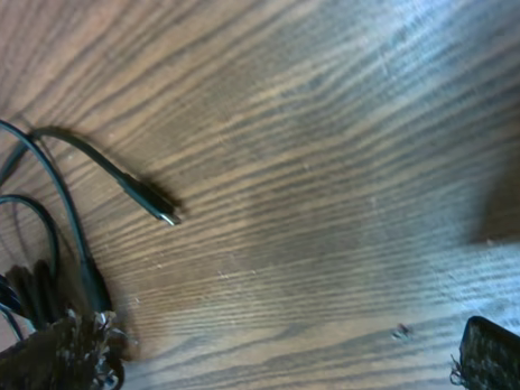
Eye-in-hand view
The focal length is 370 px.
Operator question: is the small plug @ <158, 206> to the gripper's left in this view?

Yes

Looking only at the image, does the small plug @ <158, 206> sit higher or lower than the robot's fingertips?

In the image, the small plug @ <158, 206> appears higher than the robot's fingertips.

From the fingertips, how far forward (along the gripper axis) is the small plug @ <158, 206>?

Something like 8 cm.

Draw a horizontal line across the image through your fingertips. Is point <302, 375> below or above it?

In the image, point <302, 375> is below the fingertips.

